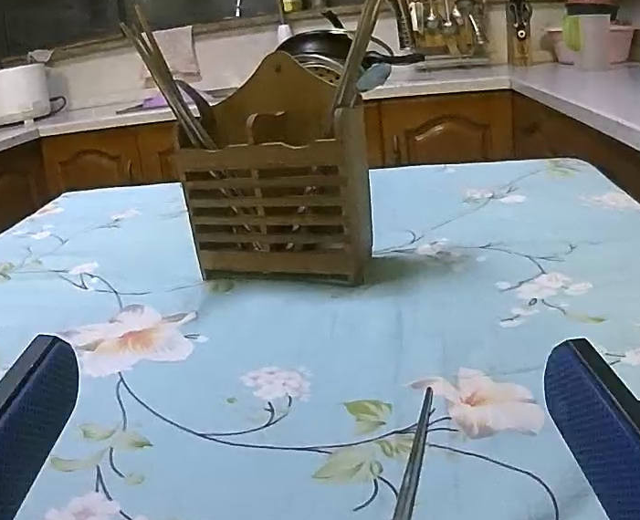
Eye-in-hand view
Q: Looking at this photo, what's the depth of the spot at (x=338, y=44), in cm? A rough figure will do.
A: 152 centimeters.
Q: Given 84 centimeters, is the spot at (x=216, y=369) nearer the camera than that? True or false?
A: True.
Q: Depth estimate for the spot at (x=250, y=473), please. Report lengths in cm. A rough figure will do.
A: 26 centimeters.
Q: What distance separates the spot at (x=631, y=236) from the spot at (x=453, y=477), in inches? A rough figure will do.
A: 13 inches.
